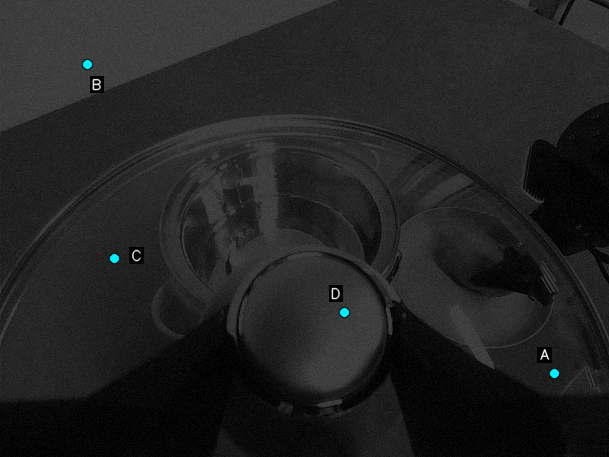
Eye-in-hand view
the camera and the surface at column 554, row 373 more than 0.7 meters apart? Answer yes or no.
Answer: No
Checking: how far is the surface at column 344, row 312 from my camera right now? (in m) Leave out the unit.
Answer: 0.108
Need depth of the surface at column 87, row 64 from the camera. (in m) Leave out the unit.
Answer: 0.709
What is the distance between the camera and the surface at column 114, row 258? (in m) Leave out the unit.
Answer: 0.557
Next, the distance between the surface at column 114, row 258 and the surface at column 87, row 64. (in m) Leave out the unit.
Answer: 0.361
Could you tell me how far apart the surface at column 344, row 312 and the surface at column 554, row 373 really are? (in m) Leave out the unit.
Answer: 0.479
